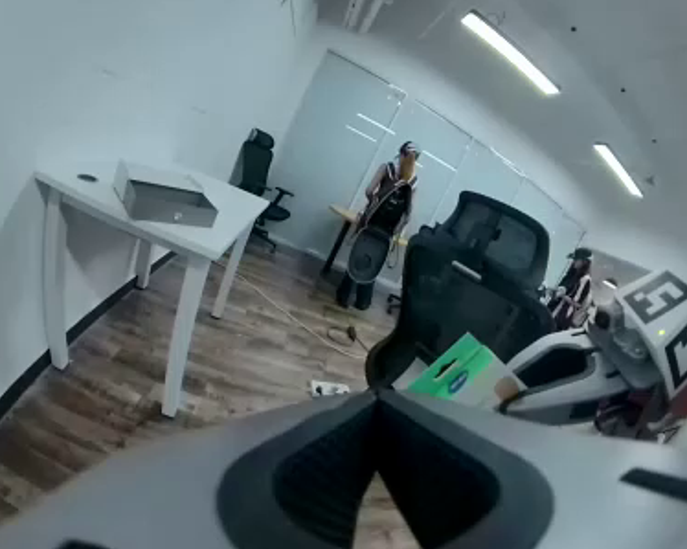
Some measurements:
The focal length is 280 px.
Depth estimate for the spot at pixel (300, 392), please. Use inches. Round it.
Its depth is about 53 in.

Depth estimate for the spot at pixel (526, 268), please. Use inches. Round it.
Its depth is about 23 in.

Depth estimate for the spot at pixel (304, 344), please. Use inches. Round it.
Its depth is about 68 in.

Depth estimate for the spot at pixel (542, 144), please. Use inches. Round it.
Its depth is about 116 in.

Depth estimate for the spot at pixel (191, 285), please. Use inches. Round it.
Its depth is about 28 in.

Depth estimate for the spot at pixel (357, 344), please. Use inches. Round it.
Its depth is about 78 in.

